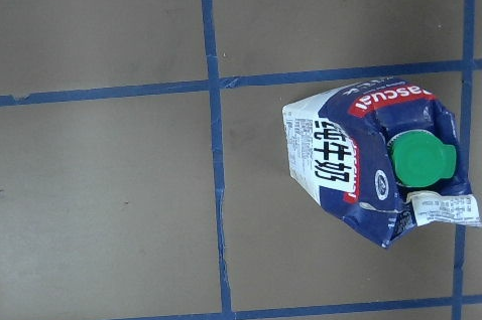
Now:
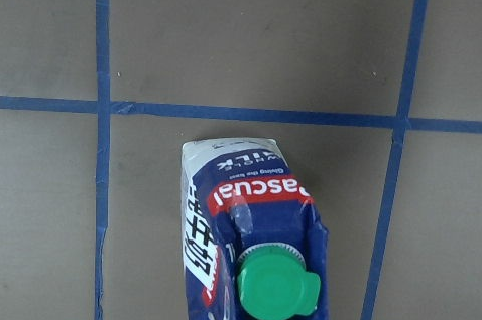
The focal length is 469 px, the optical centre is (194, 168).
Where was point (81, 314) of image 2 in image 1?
[208, 269]
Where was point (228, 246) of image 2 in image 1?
[380, 133]
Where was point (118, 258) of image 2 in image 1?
[236, 214]
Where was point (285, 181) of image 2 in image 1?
[410, 88]
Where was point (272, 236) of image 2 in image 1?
[410, 125]
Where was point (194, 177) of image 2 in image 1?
[320, 110]
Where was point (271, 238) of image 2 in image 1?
[410, 127]
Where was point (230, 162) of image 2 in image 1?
[354, 89]
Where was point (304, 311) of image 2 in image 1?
[447, 174]
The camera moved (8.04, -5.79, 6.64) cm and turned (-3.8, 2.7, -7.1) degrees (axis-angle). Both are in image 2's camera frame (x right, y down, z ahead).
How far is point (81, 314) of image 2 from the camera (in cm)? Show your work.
Match in image 1: (208, 269)
Lens distortion: small
Without the rotation = (208, 269) rotated by (3.8, -2.7, 7.1) degrees = (175, 237)
Shift in x = 175 - 81 = 94 px
Pixels from centre = 175 - 194 = -19 px
Depth = (focal length * move right - pixels from centre * move ahead) / shift = (469 * 8.04 - (-19) * 6.64) / 94 = (3770.76 - (-126.16)) / 94 = 3896.92 / 94 = 41.5 cm
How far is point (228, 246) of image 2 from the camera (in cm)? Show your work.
Match in image 1: (380, 133)
Lens distortion: small
Without the rotation = (380, 133) rotated by (3.8, -2.7, 7.1) degrees = (361, 124)
Shift in x = 361 - 228 = 133 px
Pixels from centre = 361 - 194 = 167 px
Depth = (focal length * move right - pixels from centre * move ahead) / shift = (469 * 8.04 - 167 * 6.64) / 133 = (3770.76 - 1108.88) / 133 = 2661.88 / 133 = 20.0 cm
